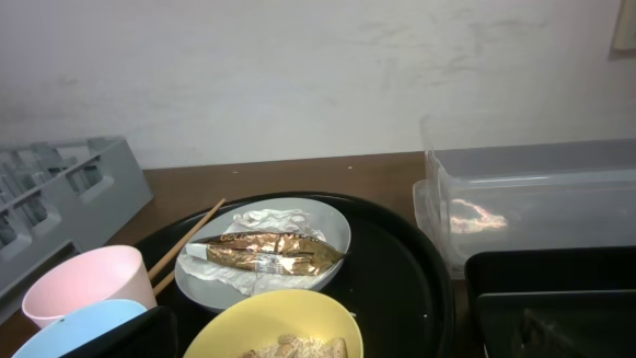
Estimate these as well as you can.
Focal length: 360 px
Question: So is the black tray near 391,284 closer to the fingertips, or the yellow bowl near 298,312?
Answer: Of the black tray near 391,284 and the yellow bowl, the manipulator's fingertips sit nearer to the yellow bowl.

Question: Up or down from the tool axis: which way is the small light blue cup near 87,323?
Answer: To aim directly at the small light blue cup near 87,323, the end effector must shift, in its own frame, down.

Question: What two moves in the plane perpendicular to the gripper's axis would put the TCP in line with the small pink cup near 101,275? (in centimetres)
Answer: Aligning the claw with the small pink cup near 101,275 in the end effector's frame takes 19.5 cm to the left and 10.4 cm down.

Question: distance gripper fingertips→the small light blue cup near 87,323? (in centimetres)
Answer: The straight-line distance between the gripper tips and the small light blue cup near 87,323 is 21.4 cm.

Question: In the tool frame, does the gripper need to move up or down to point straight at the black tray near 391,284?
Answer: In gripper coordinates, pointing straight at the black tray near 391,284 requires the gripper to move down.

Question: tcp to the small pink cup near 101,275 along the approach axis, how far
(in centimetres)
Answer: Along where the gripper points, the separation between its tips and the small pink cup near 101,275 is 15.8 cm.

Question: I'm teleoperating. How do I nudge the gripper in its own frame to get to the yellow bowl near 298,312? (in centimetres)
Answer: Measured from the fingertips in the gripper's own frame, the yellow bowl near 298,312 lies 3.6 cm to the left, 12.6 cm down and 14.2 cm forward.

